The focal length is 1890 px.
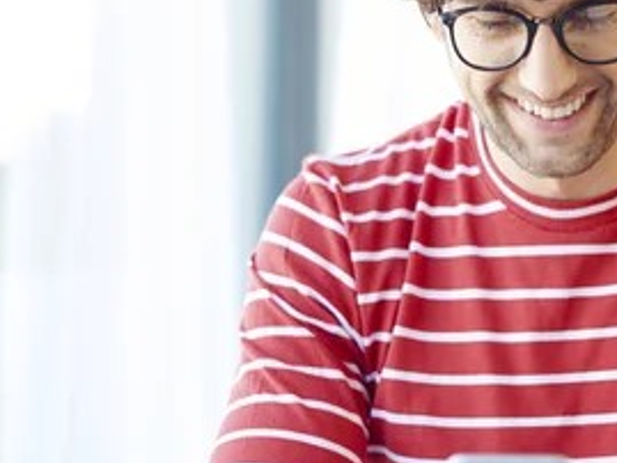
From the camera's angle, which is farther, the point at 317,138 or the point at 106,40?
the point at 317,138

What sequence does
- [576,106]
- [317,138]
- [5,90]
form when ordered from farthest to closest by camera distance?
1. [317,138]
2. [5,90]
3. [576,106]

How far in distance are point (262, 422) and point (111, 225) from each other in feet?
2.40

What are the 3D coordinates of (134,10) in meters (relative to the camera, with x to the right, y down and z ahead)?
(-0.22, -0.28, 2.39)

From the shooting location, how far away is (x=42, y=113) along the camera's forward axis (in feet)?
7.10

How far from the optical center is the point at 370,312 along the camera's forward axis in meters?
1.71

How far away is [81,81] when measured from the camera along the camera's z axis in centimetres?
224

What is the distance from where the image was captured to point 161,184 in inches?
98.2

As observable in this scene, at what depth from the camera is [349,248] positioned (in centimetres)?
173

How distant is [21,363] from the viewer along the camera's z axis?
6.99 feet

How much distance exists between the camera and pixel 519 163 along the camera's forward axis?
5.51ft

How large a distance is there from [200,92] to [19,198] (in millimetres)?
542

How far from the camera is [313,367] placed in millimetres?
1679

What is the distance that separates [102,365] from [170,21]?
0.48 metres

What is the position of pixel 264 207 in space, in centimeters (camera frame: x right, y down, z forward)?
(-7, -4, 292)

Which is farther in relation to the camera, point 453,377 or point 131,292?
point 131,292

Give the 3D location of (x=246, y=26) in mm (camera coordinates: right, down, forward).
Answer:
(-92, -307, 2846)

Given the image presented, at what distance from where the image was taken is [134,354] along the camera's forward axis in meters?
2.41

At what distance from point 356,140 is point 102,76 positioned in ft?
2.27

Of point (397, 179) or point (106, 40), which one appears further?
point (106, 40)

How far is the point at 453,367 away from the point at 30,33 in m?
0.71

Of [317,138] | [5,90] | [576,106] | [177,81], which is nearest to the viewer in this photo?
[576,106]

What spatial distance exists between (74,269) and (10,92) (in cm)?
25
